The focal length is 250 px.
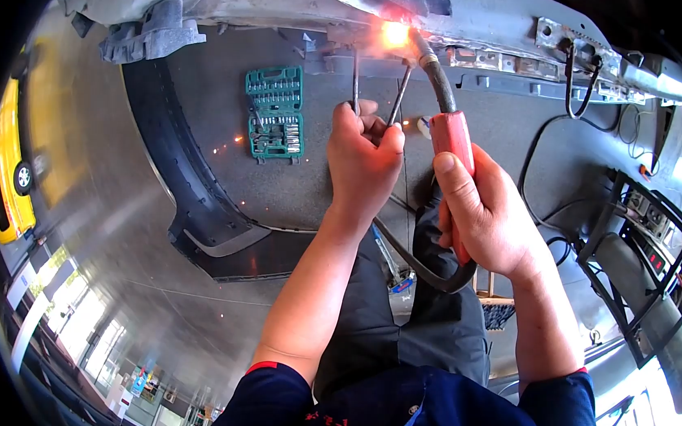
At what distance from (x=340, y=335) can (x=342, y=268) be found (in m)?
0.296

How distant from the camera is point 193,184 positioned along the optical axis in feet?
3.555

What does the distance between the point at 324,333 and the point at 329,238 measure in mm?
129

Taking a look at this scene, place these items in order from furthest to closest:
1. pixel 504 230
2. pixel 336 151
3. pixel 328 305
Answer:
1. pixel 328 305
2. pixel 336 151
3. pixel 504 230

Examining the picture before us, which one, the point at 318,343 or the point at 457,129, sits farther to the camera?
the point at 318,343

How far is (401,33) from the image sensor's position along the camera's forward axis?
0.698 ft

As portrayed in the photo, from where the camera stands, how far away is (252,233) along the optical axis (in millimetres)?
1288

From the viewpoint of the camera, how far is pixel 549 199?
932 mm

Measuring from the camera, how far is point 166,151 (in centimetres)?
98.0

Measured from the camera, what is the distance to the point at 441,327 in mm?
474

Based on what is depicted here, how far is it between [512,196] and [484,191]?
0.092ft

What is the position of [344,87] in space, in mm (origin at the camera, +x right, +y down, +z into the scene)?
(6, -492, 890)

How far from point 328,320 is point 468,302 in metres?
0.395

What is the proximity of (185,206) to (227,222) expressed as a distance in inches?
9.02

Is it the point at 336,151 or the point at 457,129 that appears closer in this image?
the point at 457,129

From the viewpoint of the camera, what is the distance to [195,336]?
2.023 meters

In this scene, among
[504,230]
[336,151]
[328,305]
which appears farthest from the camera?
[328,305]

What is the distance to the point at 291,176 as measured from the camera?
1.107 m

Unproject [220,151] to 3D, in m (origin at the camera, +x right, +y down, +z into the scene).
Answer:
(-0.605, -0.302, 1.118)

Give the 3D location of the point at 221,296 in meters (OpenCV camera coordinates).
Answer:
(-0.891, 0.608, 1.620)

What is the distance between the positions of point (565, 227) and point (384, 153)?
1389 millimetres

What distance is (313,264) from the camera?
0.939ft
